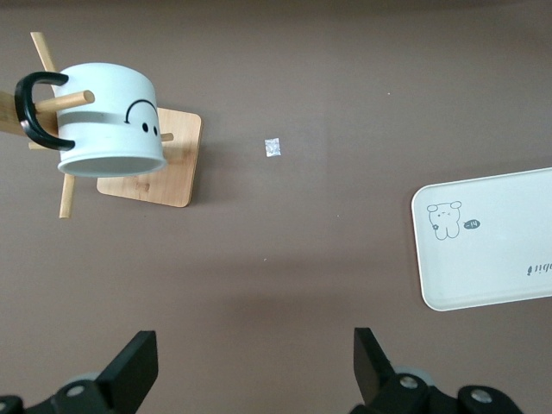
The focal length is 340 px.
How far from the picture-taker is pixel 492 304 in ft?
1.895

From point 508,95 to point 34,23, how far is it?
818mm

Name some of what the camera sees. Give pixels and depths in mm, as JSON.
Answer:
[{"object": "small white scrap", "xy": [272, 147], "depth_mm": 573}]

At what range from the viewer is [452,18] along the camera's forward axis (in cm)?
56.1

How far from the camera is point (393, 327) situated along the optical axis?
0.584m

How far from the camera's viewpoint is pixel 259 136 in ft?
1.879

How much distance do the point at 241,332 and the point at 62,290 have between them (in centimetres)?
32.6

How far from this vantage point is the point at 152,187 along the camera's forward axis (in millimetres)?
572

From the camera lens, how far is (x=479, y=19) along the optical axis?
561 millimetres

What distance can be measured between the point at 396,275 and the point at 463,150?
9.60 inches

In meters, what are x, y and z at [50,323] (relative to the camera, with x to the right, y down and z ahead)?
(-0.408, 0.200, 0.591)

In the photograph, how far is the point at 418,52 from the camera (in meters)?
0.564

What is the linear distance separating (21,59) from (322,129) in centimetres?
53.2

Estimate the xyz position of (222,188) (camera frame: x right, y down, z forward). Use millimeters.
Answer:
(-96, -39, 578)

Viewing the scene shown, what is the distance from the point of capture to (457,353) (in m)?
0.585
